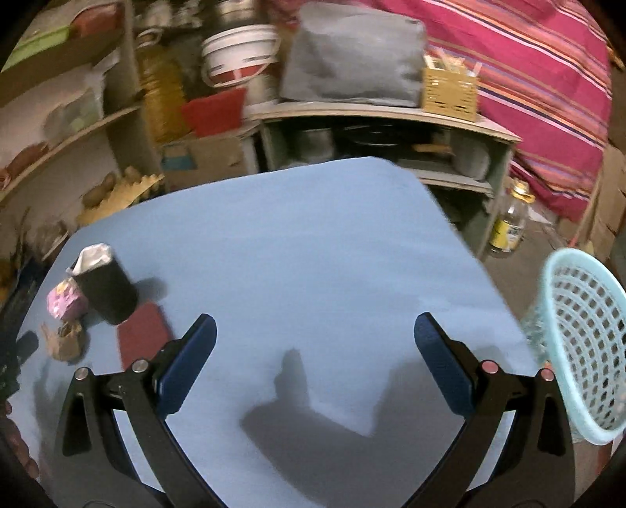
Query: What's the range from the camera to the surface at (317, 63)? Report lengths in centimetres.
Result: Approximately 60.0 cm
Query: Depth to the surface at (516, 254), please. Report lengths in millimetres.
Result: Approximately 838 mm
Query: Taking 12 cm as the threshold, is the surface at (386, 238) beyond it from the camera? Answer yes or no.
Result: Yes
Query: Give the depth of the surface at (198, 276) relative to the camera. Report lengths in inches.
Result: Approximately 9.1 in
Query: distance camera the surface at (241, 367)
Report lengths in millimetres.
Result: Approximately 156 mm
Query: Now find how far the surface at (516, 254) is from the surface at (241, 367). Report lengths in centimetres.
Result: Approximately 122.5 cm
